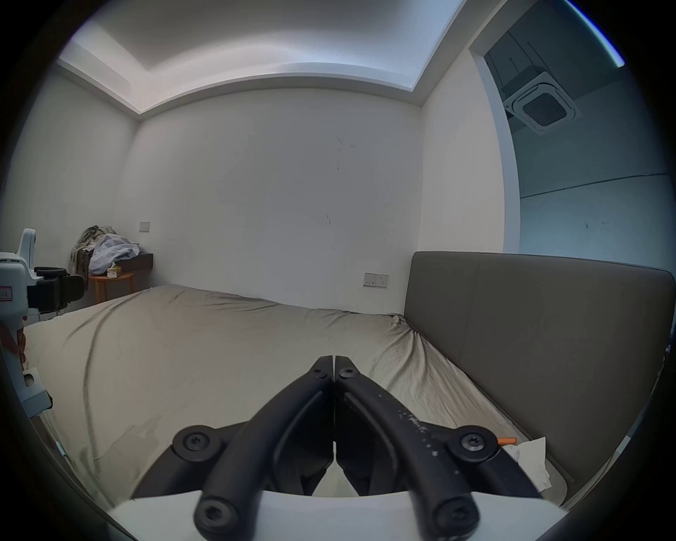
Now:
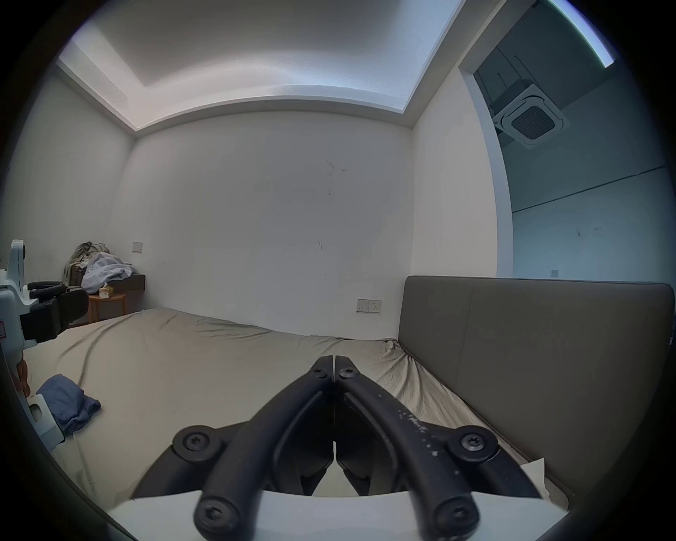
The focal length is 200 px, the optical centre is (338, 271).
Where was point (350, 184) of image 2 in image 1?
[358, 160]
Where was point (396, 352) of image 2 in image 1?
[401, 327]
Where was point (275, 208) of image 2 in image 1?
[283, 183]
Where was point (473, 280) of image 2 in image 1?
[479, 255]
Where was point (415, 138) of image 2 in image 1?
[424, 116]
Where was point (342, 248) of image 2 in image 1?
[350, 223]
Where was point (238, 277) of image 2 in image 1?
[246, 251]
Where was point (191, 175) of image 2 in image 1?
[197, 153]
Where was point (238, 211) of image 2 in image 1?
[245, 186]
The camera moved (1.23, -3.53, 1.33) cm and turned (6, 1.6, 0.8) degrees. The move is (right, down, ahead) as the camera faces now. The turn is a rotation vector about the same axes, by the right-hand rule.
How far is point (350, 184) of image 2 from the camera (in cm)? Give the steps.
In image 1: (358, 160)
Lens distortion: too large to triangulate
Estimated depth ≈ 142.5 cm
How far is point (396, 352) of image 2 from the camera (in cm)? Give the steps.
In image 1: (401, 327)
Lens distortion: too large to triangulate
Estimated depth ≈ 118.8 cm
